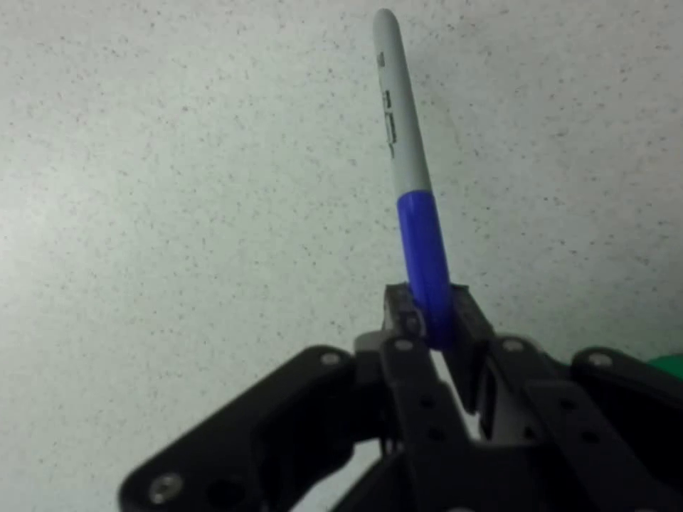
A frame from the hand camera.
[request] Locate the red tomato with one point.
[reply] No red tomato in this image
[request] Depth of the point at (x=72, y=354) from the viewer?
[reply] 299 millimetres
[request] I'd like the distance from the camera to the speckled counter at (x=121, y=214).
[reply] 280 millimetres
